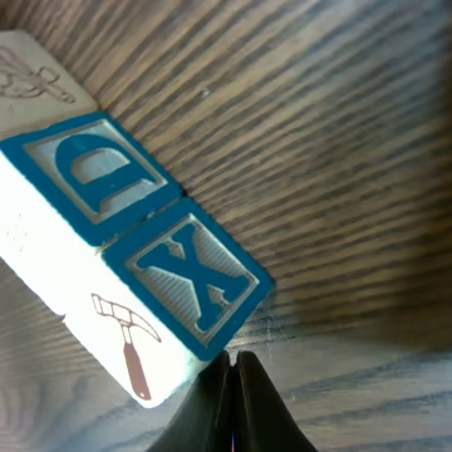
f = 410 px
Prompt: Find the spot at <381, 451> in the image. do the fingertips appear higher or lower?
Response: higher

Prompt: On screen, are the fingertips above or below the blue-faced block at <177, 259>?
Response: below

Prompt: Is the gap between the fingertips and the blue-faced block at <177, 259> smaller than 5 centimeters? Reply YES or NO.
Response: YES

